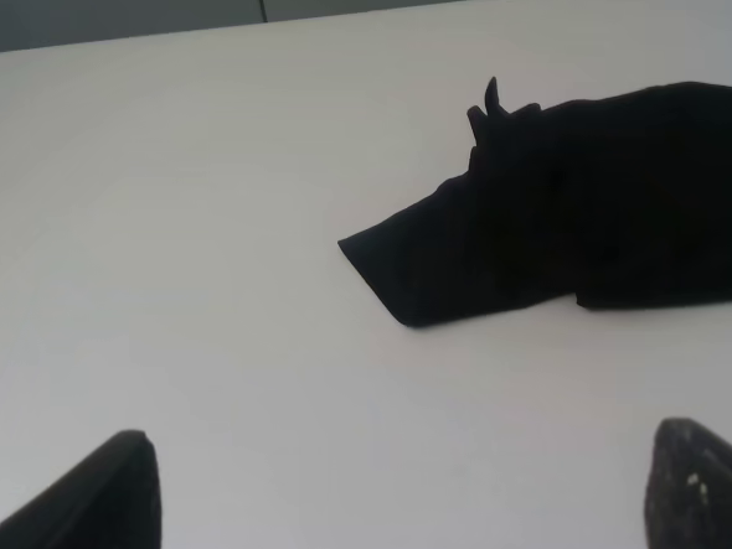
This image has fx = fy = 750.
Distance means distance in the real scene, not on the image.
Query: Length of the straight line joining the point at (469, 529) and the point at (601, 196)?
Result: The vector from the point at (469, 529) to the point at (601, 196) has a length of 22.7 centimetres.
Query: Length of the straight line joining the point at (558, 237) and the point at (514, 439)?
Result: The vector from the point at (558, 237) to the point at (514, 439) has a length of 13.8 centimetres.
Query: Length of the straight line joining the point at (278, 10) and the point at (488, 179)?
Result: The vector from the point at (278, 10) to the point at (488, 179) has a length of 30.0 centimetres.
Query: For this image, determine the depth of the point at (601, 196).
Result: Along the camera's viewing axis, the point at (601, 196) is 47.8 centimetres out.
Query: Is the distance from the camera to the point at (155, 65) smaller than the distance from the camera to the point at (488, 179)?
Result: No.
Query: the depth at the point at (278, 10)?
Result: The range from the camera to the point at (278, 10) is 68.2 centimetres.
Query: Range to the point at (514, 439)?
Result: From the lens, the point at (514, 439) is about 39.7 centimetres away.
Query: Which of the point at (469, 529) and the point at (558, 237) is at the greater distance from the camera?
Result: Given the point at (469, 529) and the point at (558, 237), the farther one from the lens is the point at (558, 237).
